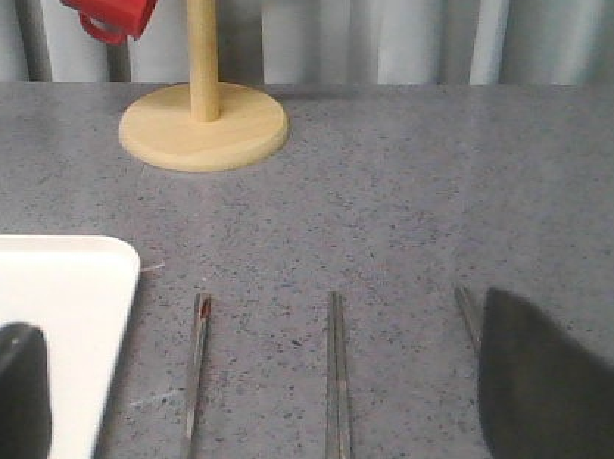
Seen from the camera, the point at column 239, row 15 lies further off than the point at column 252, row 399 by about 13 inches.
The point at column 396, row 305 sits 18 inches from the camera.
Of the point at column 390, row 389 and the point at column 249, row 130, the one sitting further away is the point at column 249, row 130.
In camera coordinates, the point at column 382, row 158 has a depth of 24 inches.
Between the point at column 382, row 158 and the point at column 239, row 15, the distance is 9 inches.
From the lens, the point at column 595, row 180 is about 23 inches away.
